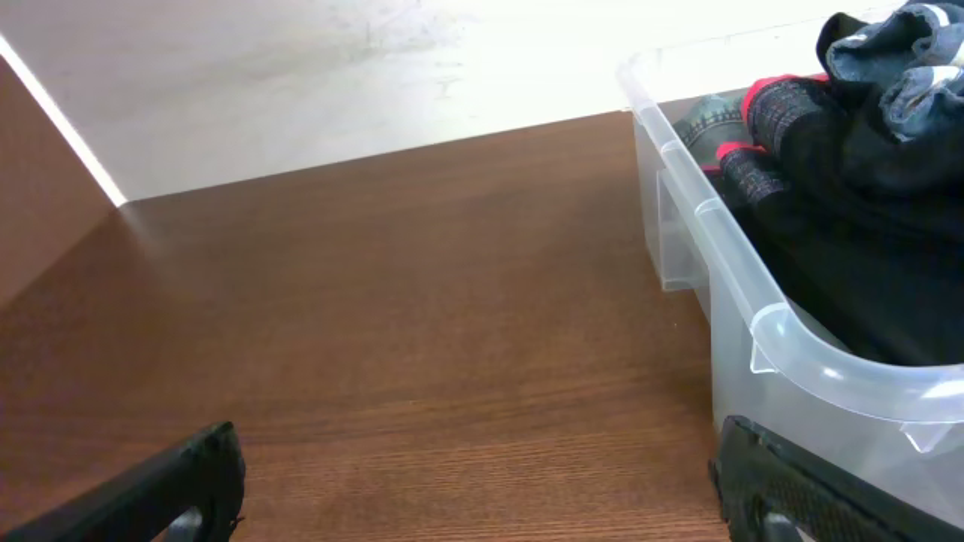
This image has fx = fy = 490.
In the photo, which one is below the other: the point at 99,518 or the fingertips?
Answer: the point at 99,518
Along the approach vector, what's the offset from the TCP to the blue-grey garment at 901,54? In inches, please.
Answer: 6.4 inches
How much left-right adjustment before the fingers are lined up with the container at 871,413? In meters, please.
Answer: 0.092 meters to the right
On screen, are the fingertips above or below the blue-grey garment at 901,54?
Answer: below
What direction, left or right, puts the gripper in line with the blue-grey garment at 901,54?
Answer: right
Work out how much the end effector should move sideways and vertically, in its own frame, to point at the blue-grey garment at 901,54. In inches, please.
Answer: 7.2 inches to the right; 2.5 inches up
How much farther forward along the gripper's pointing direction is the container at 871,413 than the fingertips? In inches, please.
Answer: 0.7 inches
